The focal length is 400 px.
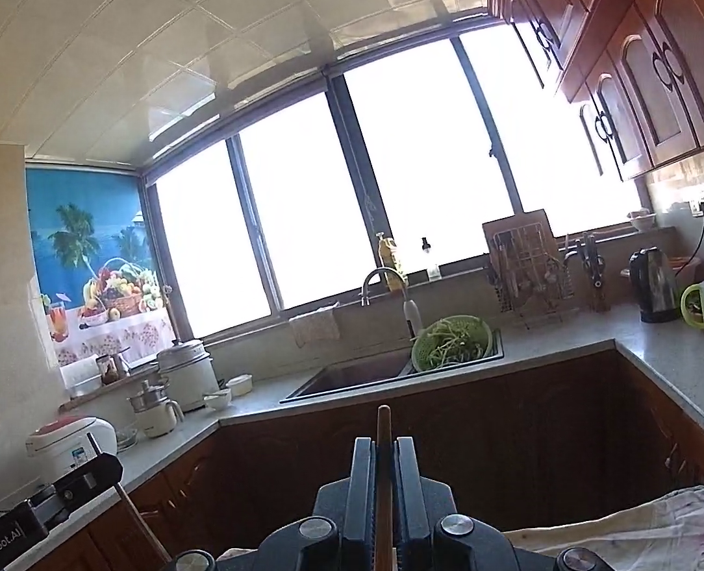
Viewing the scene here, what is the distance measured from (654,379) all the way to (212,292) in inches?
86.64

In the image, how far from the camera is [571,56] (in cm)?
100.5

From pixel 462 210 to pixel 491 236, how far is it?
36.3 cm

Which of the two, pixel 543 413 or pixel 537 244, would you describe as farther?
pixel 537 244

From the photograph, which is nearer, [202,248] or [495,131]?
[495,131]

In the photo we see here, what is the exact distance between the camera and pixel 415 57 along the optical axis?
5.953 ft

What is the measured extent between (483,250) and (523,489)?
1.064 meters

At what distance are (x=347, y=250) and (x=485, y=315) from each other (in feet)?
2.537

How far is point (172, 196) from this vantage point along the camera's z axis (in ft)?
7.645

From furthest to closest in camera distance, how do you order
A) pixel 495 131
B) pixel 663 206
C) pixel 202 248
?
pixel 202 248 → pixel 495 131 → pixel 663 206

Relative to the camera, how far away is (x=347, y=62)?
6.210 ft

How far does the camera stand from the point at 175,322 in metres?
2.305

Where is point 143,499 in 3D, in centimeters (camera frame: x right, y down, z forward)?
(-66.8, 63.4, 99.4)

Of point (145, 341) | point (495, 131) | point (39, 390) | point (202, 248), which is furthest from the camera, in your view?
point (202, 248)

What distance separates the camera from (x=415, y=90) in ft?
6.021

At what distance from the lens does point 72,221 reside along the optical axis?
1.725 metres

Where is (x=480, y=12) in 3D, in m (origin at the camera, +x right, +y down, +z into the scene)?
(0.604, -1.422, 1.614)

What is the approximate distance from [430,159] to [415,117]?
235 mm

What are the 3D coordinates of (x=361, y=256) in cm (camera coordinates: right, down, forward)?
(4.6, -14.4, 199.6)

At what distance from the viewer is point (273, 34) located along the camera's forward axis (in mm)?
1504

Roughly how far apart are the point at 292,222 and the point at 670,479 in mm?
1968

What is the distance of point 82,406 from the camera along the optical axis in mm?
1382

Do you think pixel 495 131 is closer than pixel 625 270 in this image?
No
